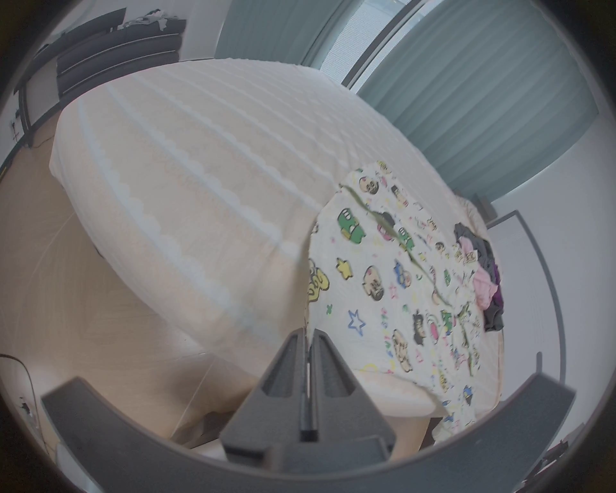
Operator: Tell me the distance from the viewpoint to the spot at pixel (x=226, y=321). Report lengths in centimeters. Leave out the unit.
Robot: 13
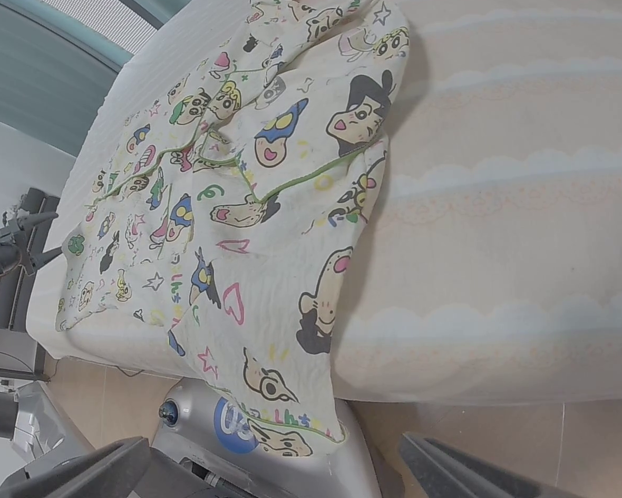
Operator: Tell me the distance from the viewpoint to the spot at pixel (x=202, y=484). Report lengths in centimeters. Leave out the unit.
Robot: 23
